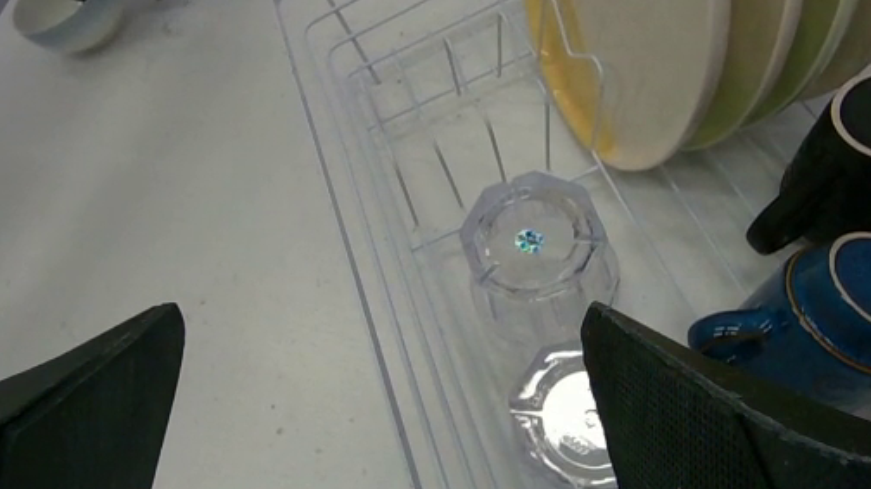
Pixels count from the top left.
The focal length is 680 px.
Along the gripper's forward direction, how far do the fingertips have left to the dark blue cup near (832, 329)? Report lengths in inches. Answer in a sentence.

The approach-axis offset between the TCP and the dark blue cup near (832, 329) is 2.2 inches.

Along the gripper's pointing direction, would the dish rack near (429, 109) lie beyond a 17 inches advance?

No.

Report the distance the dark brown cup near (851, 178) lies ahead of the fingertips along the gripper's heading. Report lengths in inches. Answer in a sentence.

Looking down the gripper's axis, the fingertips are behind the dark brown cup near (851, 178) by 4.9 inches.

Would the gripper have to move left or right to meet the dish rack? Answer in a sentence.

To grasp the dish rack, the jaws have to slide right.

